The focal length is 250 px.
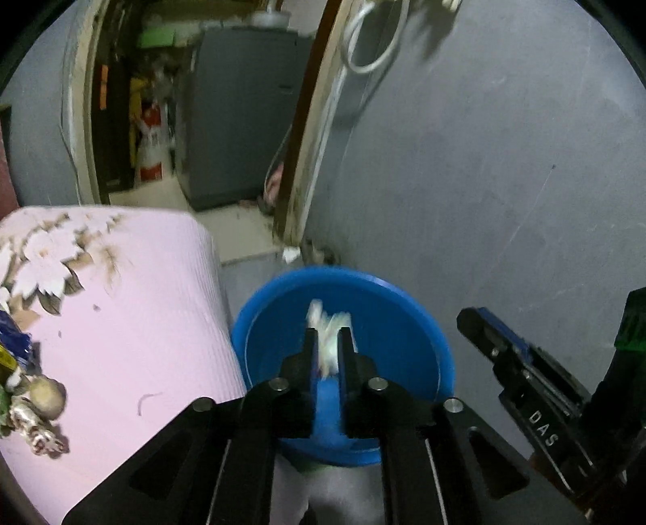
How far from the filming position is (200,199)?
40.27 inches

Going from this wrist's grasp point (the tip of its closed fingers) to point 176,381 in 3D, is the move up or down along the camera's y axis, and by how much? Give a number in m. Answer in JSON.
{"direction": "down", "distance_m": 0.042}

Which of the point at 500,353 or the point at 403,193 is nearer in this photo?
the point at 500,353

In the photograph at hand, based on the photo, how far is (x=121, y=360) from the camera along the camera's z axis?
0.127 meters

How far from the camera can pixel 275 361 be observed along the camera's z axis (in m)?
0.410

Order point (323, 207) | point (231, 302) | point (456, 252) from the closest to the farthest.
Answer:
1. point (456, 252)
2. point (231, 302)
3. point (323, 207)

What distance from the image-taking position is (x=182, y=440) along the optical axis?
0.051 meters

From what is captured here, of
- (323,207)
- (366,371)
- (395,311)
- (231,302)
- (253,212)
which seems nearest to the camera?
(366,371)

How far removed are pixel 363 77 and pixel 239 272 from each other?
0.803 meters

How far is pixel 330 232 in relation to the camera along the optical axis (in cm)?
97.9

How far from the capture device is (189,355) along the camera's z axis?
6.20 inches

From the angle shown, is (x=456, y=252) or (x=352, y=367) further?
(x=456, y=252)

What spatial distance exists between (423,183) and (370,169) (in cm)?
20.5

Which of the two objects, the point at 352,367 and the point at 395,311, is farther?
the point at 395,311

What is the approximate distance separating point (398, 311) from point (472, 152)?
42.2cm

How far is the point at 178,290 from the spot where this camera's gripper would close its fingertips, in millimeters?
142

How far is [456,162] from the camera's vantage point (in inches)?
19.45

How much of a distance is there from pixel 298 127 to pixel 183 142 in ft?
1.918

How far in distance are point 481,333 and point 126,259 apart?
11.59 inches

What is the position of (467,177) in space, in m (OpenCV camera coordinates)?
(0.339, -0.222, 0.484)

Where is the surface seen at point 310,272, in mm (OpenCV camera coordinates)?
(-20, 1, 356)

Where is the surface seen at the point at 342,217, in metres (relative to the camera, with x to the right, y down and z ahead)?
(0.069, -0.202, 0.895)

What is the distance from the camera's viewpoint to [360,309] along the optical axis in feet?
1.284

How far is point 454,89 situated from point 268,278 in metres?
0.835

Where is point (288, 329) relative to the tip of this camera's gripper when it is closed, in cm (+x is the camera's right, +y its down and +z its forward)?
(-5.9, 5.9, 26.6)

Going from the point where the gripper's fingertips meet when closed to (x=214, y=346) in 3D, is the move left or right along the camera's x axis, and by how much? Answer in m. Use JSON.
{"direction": "left", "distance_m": 0.086}

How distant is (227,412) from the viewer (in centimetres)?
6.8
